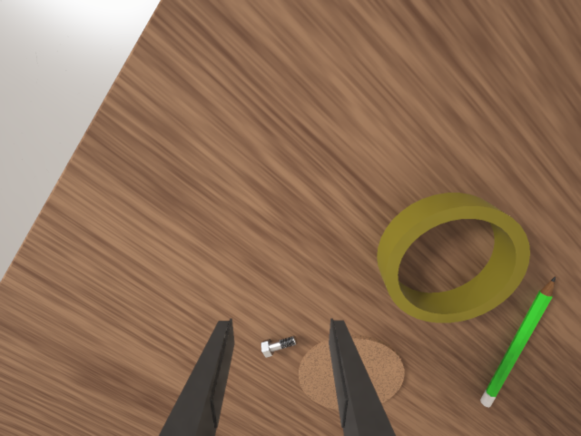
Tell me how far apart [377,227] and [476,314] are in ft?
0.311

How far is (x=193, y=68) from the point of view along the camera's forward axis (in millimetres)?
176

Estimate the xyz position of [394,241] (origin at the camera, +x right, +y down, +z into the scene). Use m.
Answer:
(0.069, 0.015, 0.197)

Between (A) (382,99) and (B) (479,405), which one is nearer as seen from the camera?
(A) (382,99)

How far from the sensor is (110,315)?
25.8 cm

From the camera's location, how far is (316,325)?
256mm

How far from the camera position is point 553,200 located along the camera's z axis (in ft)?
0.666

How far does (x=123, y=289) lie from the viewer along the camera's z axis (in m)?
0.246

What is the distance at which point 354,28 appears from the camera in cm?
16.6

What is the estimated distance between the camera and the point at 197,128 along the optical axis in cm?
19.1

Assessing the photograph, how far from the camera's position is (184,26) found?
6.60 inches

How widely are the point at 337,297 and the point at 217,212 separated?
11.7 centimetres

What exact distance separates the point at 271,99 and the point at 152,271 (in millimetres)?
161

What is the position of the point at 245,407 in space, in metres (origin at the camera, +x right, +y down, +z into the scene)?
(-0.046, 0.192, 0.304)

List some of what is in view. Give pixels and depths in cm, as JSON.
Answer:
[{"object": "coaster", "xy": [375, 361], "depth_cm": 26.6}, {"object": "bolt", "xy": [277, 344], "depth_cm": 25.5}, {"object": "pencil", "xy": [518, 342], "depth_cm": 24.8}]

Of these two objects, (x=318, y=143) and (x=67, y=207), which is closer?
(x=318, y=143)

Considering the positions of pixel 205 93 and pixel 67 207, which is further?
pixel 67 207

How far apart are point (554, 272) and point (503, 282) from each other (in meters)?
0.057
